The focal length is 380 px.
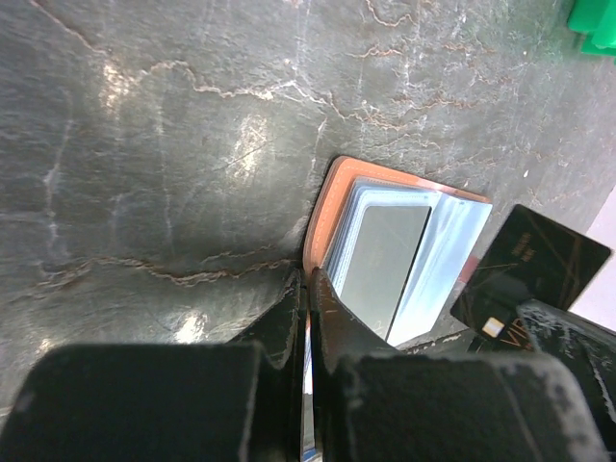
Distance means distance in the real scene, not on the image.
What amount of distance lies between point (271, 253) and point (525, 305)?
16.8 cm

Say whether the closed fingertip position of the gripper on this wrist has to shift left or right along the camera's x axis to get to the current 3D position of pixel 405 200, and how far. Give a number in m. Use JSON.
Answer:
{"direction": "right", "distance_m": 0.043}

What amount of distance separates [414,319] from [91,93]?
21.8cm

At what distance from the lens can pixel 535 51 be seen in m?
0.206

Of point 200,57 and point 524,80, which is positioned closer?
point 200,57

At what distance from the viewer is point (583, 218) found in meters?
0.552

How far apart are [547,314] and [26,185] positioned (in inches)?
9.49

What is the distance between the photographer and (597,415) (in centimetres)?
19.5

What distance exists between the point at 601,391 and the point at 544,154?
0.178 m

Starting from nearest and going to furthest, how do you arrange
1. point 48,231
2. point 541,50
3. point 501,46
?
point 48,231
point 501,46
point 541,50

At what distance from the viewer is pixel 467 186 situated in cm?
22.3

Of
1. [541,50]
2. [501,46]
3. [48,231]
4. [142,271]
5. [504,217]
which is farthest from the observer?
[504,217]

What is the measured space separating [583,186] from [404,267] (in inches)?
15.26

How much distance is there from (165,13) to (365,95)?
0.072 meters

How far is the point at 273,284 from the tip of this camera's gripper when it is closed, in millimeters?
14

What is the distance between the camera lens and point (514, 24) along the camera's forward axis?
17.8 centimetres

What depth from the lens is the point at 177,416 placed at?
3.2 cm

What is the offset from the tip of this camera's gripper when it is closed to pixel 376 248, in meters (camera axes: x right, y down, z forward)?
(0.030, -0.012, 0.019)

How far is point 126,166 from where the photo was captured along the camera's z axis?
0.292 feet

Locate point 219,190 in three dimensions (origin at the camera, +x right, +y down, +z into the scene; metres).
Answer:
(-0.027, -0.012, 0.109)

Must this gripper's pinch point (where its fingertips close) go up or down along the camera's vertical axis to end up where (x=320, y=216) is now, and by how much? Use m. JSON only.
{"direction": "up", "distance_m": 0.026}

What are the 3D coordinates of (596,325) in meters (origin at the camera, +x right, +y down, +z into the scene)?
(0.155, 0.052, 0.205)

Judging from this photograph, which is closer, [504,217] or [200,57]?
[200,57]

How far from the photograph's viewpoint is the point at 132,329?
0.110 metres

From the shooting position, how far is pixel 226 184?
110 millimetres

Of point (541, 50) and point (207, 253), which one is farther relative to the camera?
point (541, 50)

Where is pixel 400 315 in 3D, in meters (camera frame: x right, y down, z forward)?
(0.052, 0.049, 0.224)
